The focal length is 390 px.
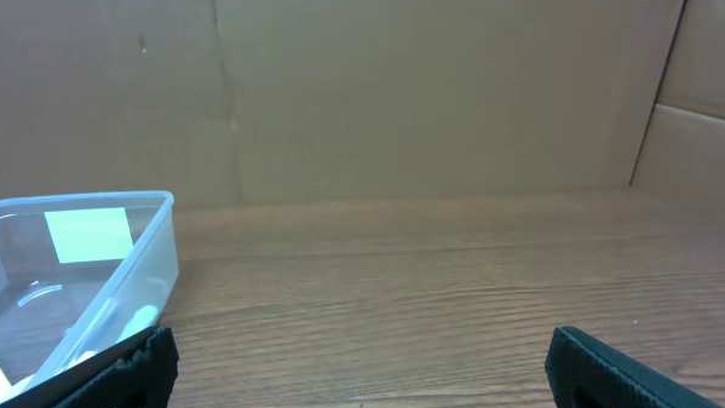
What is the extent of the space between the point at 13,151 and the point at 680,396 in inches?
29.31

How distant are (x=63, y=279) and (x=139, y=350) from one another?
0.461 m

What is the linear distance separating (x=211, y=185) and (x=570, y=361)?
0.594 meters

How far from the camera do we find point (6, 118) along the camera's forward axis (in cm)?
53.2

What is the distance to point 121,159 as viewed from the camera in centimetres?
57.3

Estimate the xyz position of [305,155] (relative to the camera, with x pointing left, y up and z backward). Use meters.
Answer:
(0.088, 0.074, -0.603)

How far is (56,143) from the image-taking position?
0.553m

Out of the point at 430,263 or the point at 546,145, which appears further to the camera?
the point at 546,145

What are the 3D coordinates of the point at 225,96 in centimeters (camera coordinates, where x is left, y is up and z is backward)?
(19.4, 15.3, -55.4)

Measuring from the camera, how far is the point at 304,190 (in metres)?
0.627

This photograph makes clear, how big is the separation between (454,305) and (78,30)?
57.5cm

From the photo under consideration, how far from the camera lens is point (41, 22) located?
1.607 ft

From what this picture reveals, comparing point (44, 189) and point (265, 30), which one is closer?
point (265, 30)

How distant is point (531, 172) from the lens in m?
0.658

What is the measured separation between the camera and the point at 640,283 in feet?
1.412

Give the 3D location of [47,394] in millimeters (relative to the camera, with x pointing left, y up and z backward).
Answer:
(50, -30, -61)

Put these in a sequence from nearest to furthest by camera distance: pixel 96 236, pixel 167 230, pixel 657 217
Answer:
1. pixel 167 230
2. pixel 96 236
3. pixel 657 217

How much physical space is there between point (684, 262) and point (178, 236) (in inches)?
25.21

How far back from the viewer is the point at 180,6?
50.1 centimetres

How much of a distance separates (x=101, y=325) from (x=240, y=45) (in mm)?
400

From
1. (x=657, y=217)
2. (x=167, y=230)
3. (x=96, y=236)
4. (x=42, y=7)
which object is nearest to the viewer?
(x=167, y=230)

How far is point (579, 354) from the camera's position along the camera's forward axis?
0.082 meters

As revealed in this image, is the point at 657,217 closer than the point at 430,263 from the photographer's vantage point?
No
